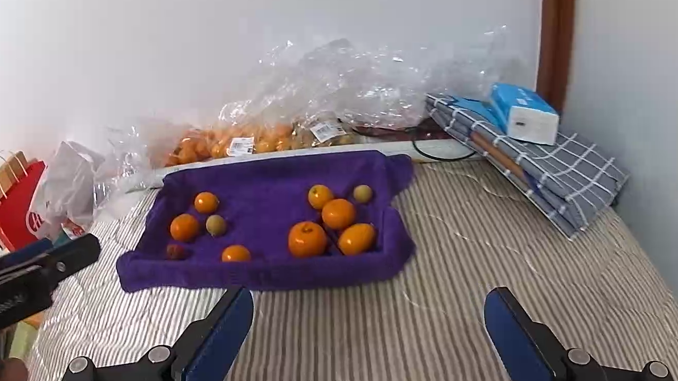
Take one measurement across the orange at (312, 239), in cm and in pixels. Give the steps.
Physical size ≈ 4.3 cm
Endpoints: (288, 239), (327, 239)
Size in pixels = 327 − 288 = 39 px
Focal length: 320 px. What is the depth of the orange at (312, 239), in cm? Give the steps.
Distance = focal length × physical size / size in pixels = 320 × 4.3 / 39 = 35.3 cm
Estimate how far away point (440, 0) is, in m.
0.51
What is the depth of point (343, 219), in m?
0.37
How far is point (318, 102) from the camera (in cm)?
54.6
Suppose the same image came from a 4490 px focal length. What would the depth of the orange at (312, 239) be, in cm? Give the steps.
Distance = focal length × physical size / size in pixels = 4490 × 4.3 / 39 = 495.1 cm
